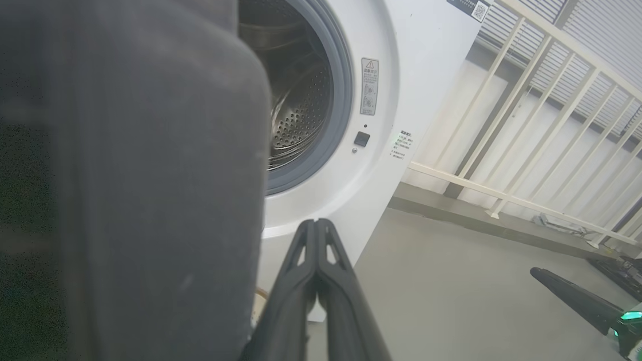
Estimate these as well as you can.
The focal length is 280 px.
- Between the surface at (485, 182) and the surface at (464, 102), which is nearer the lens?
- the surface at (464, 102)
- For the surface at (476, 238) and the surface at (474, 93), how much farther from the camera is the first? (Unit: m)
- about 0.189 meters
- What depth would a depth sensor at the camera report for the surface at (600, 56)? (Unit: m)
- about 1.101 meters
- Pick the farther one: the surface at (336, 31) or the surface at (575, 199).
- the surface at (575, 199)
- Distance, the surface at (575, 199) to the surface at (336, 31)? (Unit: m)
- about 1.595 meters
- How far is the surface at (485, 182) from the surface at (464, 102)? (Unit: m)
- about 0.424 meters
